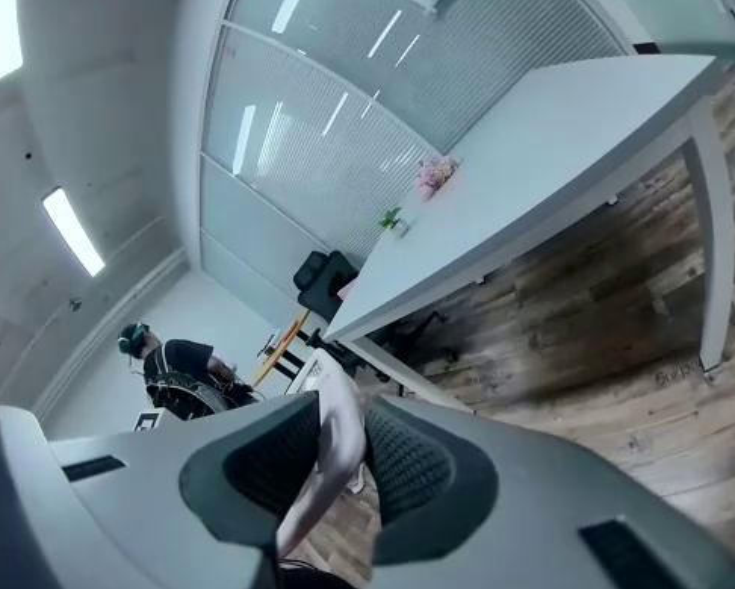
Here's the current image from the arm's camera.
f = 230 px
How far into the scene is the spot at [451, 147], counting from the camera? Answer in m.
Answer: Around 1.083 m
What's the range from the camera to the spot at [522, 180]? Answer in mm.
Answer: Around 322 mm
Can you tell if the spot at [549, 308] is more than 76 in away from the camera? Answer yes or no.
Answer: No
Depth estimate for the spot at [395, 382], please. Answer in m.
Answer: Around 1.637 m
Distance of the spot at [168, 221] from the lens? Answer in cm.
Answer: Around 250.7 cm
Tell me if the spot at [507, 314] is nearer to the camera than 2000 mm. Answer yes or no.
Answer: Yes
